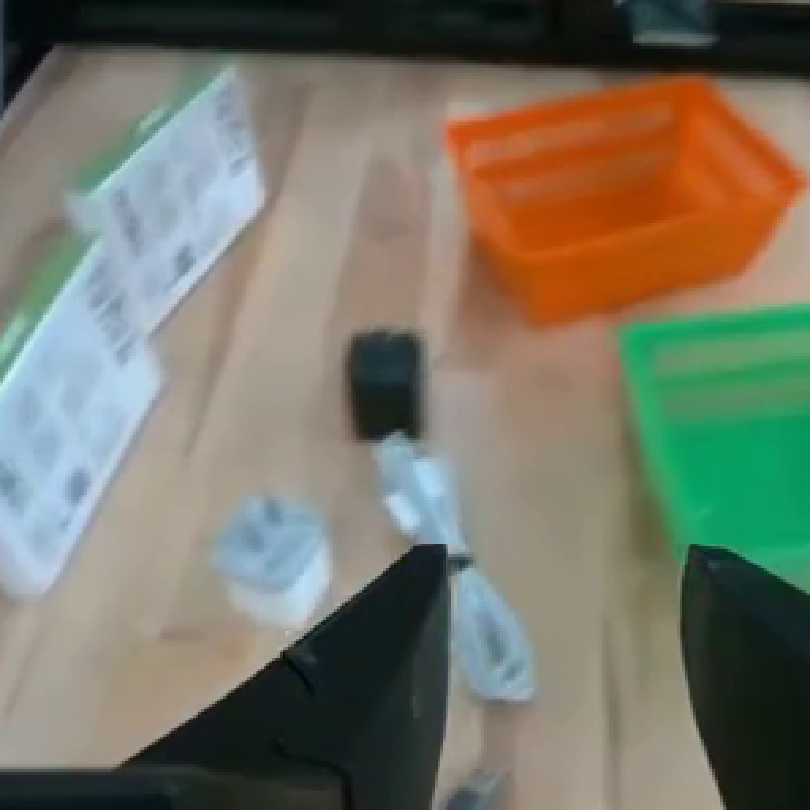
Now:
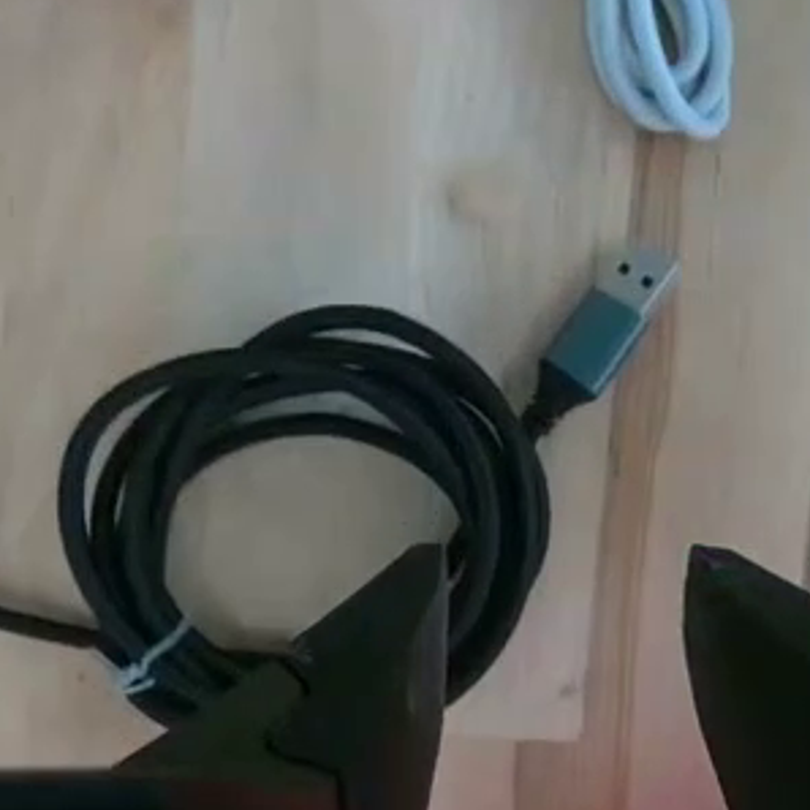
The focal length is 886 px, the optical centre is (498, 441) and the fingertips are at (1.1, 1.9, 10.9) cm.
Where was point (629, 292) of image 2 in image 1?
[480, 784]
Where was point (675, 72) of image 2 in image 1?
[500, 666]
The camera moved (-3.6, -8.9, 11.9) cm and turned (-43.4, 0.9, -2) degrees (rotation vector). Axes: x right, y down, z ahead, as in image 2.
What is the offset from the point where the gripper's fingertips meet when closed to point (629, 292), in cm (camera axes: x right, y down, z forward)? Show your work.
Same point in image 1: (480, 784)
Lens distortion: small
Corrected for the turn = (480, 784) rotated by (43.4, -0.9, 2) degrees = (465, 78)
Parallax in y = 78 - 292 = -214 px
Pixels from centre = 78 - 441 = -363 px
Depth = (focal length * move down - pixels from centre * move ahead) / parallax = (886 * (-8.9) - (-363) * 11.9) / (-214) = (-7885.4 - (-4319.7)) / (-214) = -3565.7 / (-214) = 16.7 cm
Right of the camera = (x - centre x) * depth / focal length = (629 - 498) * 16.7 / 886 = 2.5 cm
Down from the camera = (y - centre y) * depth / focal length = (292 - 441) * 16.7 / 886 = -2.8 cm
Offset = (right, down, depth) - fingertips = (2.5, -2.8, 16.7) - (1.1, 1.9, 10.9) = (1.4, -4.7, 5.8) cm
Would the fingertips close on that exact spot? no
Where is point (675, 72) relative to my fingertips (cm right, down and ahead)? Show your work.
Same point in image 1: (500, 666)
Lens distortion: small
Corrected for the turn = (500, 666) rotated by (43.4, -0.9, 2) degrees = (489, -53)
Parallax in x = 489 - 675 = -186 px
Pixels from centre = 489 - 498 = -9 px
Depth = (focal length * move right - pixels from centre * move ahead) / parallax = (886 * (-3.6) - (-9) * 11.9) / (-186) = (-3189.6 - (-107.1)) / (-186) = -3082.5 / (-186) = 16.6 cm
Right of the camera = (x - centre x) * depth / focal length = (675 - 498) * 16.6 / 886 = 3.3 cm
Down from the camera = (y - centre y) * depth / focal length = (72 - 441) * 16.6 / 886 = -6.9 cm
Offset = (right, down, depth) - fingertips = (3.3, -6.9, 16.6) - (1.1, 1.9, 10.9) = (2.2, -8.8, 5.7) cm
Would the fingertips close on that exact spot? no
